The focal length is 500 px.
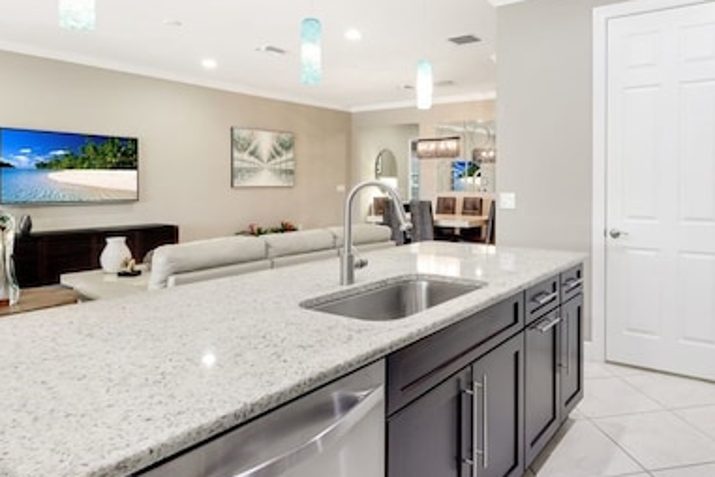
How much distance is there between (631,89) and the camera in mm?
2970

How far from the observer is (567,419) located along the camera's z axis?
2.54 metres

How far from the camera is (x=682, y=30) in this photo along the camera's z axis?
9.03 feet

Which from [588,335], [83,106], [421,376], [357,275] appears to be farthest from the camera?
[83,106]

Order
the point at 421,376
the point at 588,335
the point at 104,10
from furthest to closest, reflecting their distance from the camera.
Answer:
the point at 104,10
the point at 588,335
the point at 421,376

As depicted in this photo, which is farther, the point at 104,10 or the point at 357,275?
the point at 104,10

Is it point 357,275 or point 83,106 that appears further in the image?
point 83,106

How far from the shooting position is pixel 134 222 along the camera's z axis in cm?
647

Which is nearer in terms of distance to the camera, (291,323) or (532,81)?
(291,323)

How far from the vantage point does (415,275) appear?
6.81ft

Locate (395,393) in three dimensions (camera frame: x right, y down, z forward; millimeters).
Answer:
(104, 379, 1277)

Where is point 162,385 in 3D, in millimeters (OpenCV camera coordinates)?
(-350, 268, 1025)

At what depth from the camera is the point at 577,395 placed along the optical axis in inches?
96.7

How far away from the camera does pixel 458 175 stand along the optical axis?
29.7ft

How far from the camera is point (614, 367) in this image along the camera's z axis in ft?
10.6

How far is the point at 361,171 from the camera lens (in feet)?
31.3

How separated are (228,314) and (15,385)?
21.6 inches

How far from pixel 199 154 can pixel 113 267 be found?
2940 mm

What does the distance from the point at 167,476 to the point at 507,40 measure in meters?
3.57

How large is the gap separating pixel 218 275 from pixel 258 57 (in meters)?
3.46

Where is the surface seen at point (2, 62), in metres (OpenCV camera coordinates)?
(-3.48, -1.79, 5.48)

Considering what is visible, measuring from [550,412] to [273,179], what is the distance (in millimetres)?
6398

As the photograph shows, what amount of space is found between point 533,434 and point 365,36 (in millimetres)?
4044
